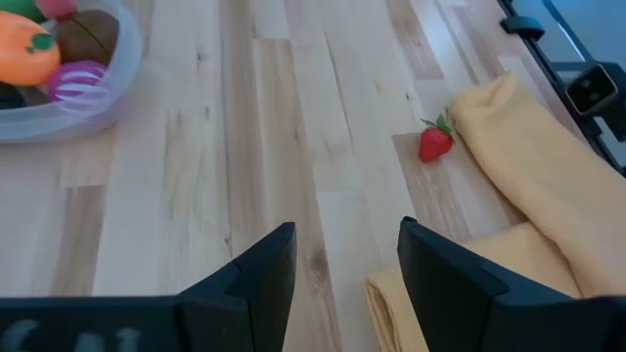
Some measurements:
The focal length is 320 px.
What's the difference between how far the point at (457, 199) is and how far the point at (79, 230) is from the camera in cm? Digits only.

5.4

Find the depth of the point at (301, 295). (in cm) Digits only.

24.4

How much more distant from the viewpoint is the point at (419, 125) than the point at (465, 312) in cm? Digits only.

27.2

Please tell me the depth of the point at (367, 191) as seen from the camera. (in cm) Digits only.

29.3

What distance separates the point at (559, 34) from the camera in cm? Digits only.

44.8

